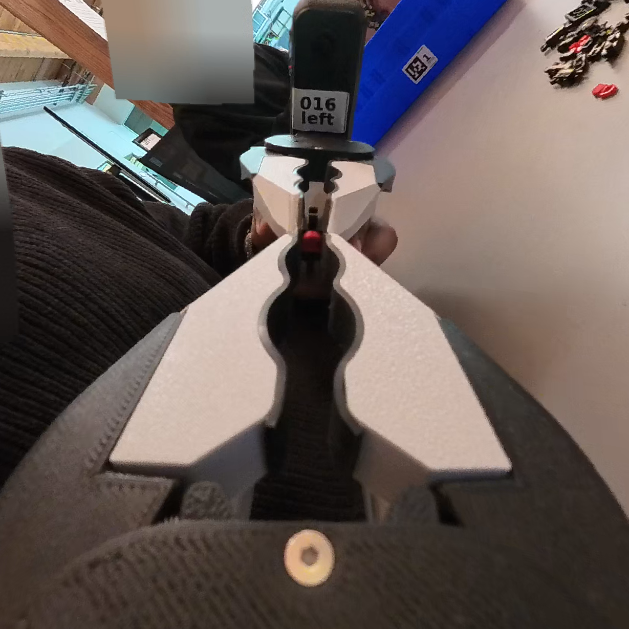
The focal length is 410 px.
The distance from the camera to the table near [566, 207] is 22.9 centimetres.
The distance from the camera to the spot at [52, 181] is 30.7 centimetres.
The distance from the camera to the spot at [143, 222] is 34.4 centimetres.
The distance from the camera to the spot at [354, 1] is 22.0 centimetres.
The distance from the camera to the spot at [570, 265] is 20.8 centimetres.
